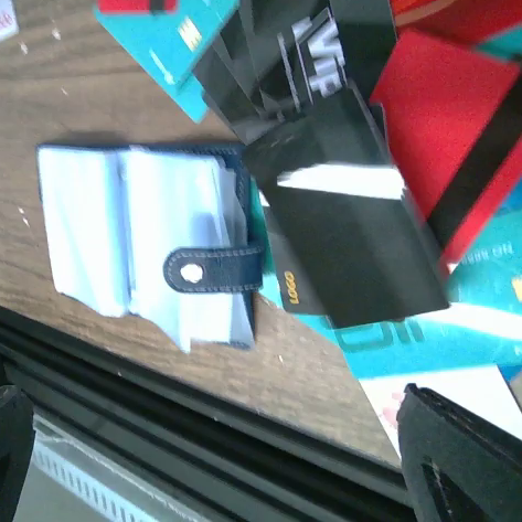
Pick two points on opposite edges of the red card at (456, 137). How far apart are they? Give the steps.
Physical size ≈ 5.6 cm
Endpoints: (380, 79), (515, 182)
Size in pixels = √((515 - 380)² + (182 - 79)²) = 170 px
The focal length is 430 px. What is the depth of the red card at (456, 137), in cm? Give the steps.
Distance = focal length × physical size / size in pixels = 430 × 5.6 / 170 = 14.2 cm
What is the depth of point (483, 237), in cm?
14.8
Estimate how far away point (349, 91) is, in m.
0.143
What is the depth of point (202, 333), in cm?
22.2
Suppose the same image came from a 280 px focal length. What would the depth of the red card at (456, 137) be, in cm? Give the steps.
Distance = focal length × physical size / size in pixels = 280 × 5.6 / 170 = 9.2 cm
